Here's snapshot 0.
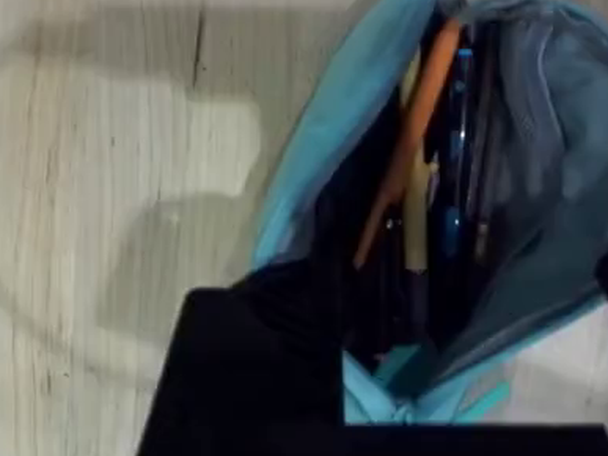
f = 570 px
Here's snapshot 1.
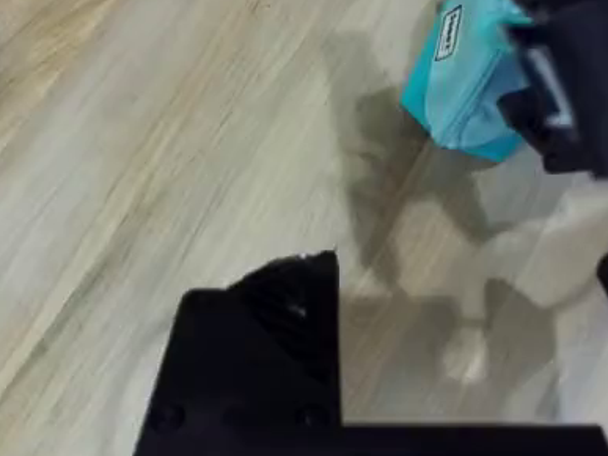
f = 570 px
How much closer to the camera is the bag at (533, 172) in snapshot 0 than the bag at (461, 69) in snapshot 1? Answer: 2.7 inches
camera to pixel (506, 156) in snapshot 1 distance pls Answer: about 13.9 inches
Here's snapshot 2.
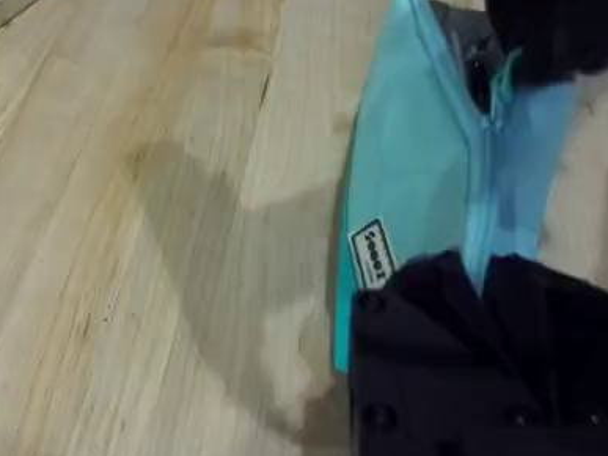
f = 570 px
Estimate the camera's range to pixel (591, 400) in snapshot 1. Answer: about 12.9 inches
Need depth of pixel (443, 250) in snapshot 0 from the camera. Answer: about 9.9 inches
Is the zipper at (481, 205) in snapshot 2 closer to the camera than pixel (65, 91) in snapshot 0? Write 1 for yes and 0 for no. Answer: 1
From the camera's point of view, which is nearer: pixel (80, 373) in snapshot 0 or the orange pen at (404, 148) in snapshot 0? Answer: the orange pen at (404, 148) in snapshot 0
